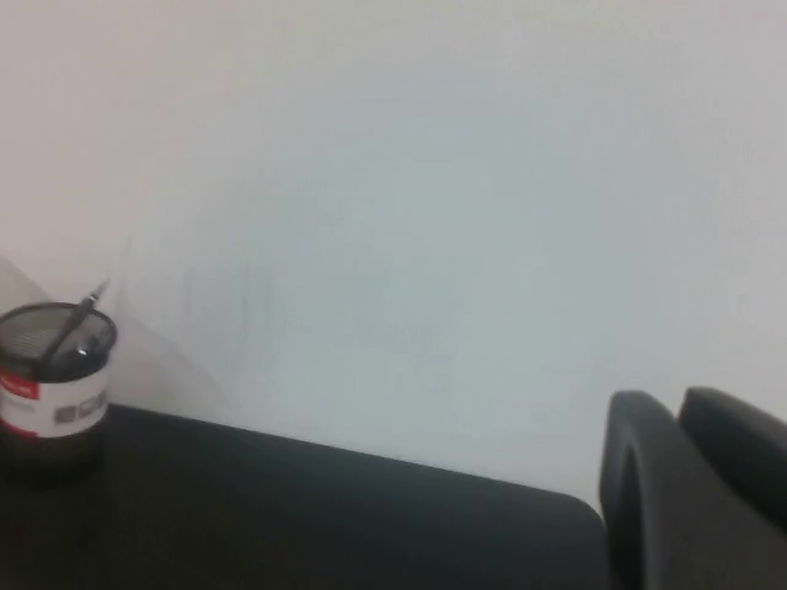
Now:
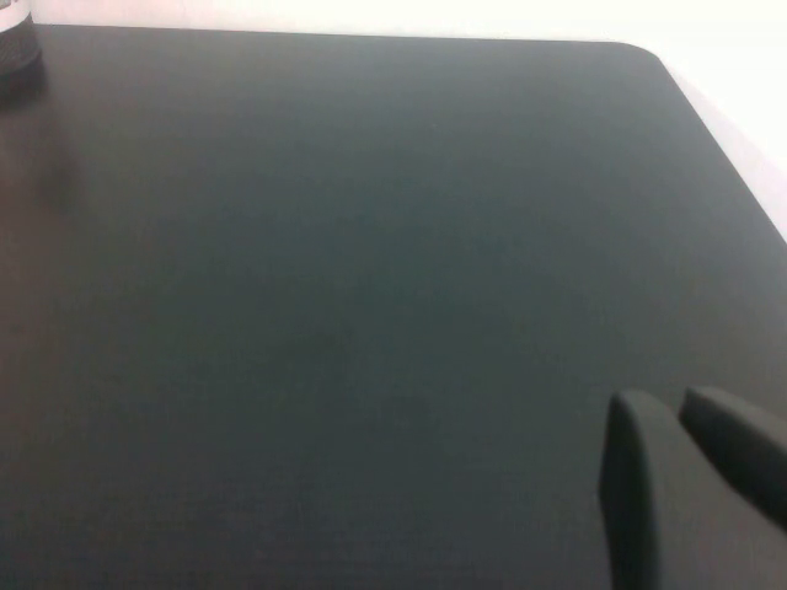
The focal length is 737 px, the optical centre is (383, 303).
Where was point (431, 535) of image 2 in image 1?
out of view
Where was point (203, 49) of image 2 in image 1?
[208, 477]
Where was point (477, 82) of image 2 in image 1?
[429, 541]
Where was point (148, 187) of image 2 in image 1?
out of view
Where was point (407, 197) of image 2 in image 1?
out of view
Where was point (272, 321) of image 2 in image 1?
out of view
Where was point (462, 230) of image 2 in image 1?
out of view
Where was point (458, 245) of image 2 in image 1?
out of view
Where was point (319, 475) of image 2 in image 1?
out of view
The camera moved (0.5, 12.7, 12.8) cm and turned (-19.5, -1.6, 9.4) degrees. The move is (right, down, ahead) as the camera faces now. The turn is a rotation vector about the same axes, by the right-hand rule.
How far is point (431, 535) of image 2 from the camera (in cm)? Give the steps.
In image 1: out of view, so can't triangulate
Depth by eye ≈ 25.9 cm
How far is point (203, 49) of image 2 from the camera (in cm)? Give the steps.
In image 1: (208, 477)
Lens distortion: small
With the camera's turn undone = (208, 477) rotated by (19.5, 1.6, -9.4) degrees = (243, 247)
Shift in y = 247 − 49 = 198 px
Pixels from centre = 247 − 303 = -56 px
Depth = (focal length × move down − pixels from centre × move ahead) / shift = (737 × 12.7 − (-56) × 12.8) / 198 = (9359.9 − (-716.8)) / 198 = 10076.7 / 198 = 50.9 cm
